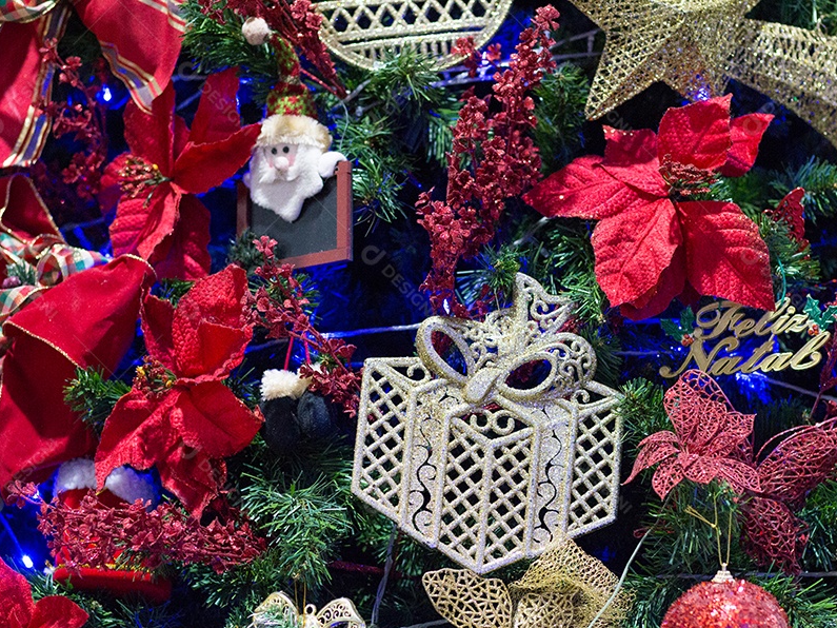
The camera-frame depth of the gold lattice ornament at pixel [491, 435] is 115 centimeters.
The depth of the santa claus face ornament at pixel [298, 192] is 116 centimeters.
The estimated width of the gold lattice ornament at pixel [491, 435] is 17 centimeters.
